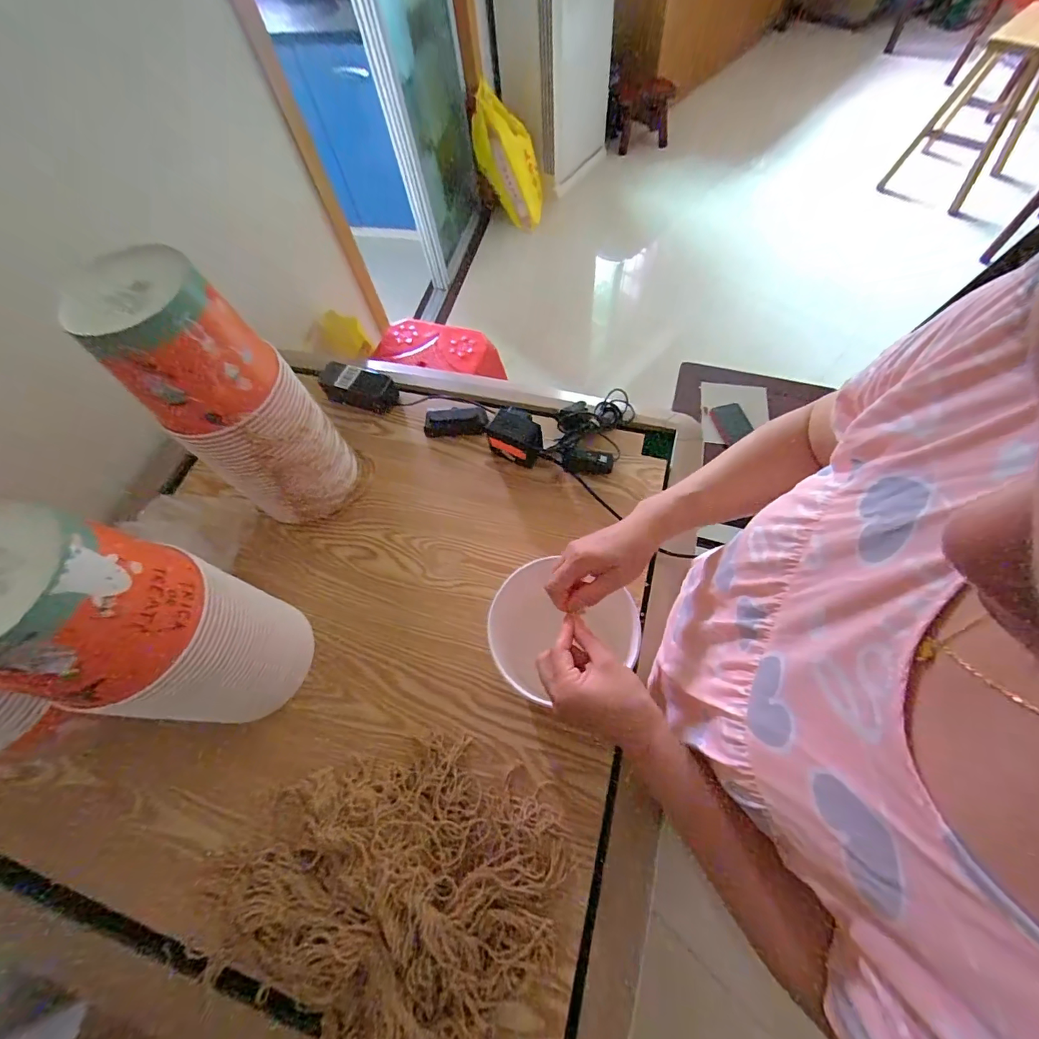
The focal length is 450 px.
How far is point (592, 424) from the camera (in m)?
0.722
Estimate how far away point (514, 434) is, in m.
0.694
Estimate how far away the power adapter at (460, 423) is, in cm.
77.5
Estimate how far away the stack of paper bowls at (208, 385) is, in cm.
59.2
